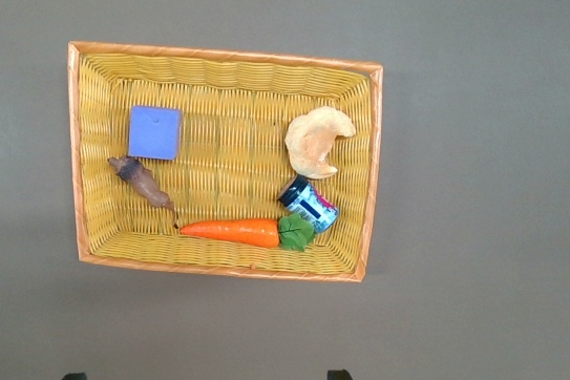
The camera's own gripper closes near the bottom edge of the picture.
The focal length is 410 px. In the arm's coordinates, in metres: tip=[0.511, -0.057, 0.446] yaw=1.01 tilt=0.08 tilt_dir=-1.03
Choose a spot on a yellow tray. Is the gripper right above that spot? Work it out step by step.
Yellow tray: at (223, 56)
Going straight down, the gripper lands at: (237, 213)
Offset right in the picture ~ -0.013 m
Offset up in the picture ~ 0.205 m
Picture right, in the arm's axes = (cos(yaw), sin(yaw)) = (cos(1.01), sin(1.01)) = (0.532, 0.847)
Picture up, in the arm's axes = (-sin(yaw), cos(yaw)) = (-0.847, 0.532)
Move = offset right * picture right + offset up * picture up = -0.013 * (0.532, 0.847) + 0.205 * (-0.847, 0.532) = (-0.181, 0.098) m
Target = tip + move = (0.511, -0.057) + (-0.181, 0.098) = (0.330, 0.041) m
Distance to move = sqrt((-0.181)**2 + 0.098**2) = 0.206 m
Lined up (within 0.02 m)? 0.206 >= 0.02, so no
